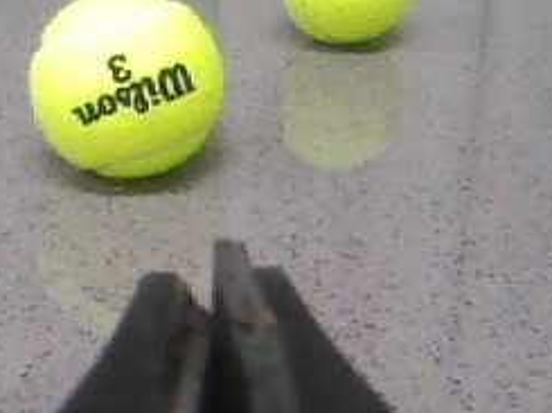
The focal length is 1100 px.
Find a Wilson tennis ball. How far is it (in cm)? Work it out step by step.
Location: (127, 68)
Endpoints: (30, 82), (224, 82)
Size in pixels = 224 - 30 = 194 px
True size ≈ 6.9 cm
Depth = focal length × true size / size in pixels = 1100 × 6.9 / 194 = 39.1 cm
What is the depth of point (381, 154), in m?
0.430
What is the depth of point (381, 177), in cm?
41.0
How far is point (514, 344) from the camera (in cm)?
30.5
